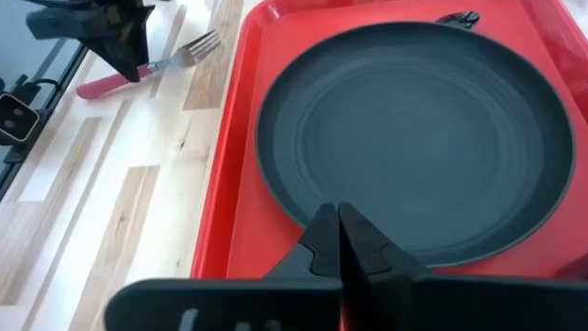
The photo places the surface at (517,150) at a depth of 24.7cm.
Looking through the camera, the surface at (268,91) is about 29.4cm away.
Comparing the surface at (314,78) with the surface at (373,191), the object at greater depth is the surface at (314,78).
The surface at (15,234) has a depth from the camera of 30.5cm.
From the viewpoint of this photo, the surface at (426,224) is 23.2cm away.
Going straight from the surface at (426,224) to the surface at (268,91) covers 18.2cm.
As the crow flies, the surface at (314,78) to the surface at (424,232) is 18.4cm.
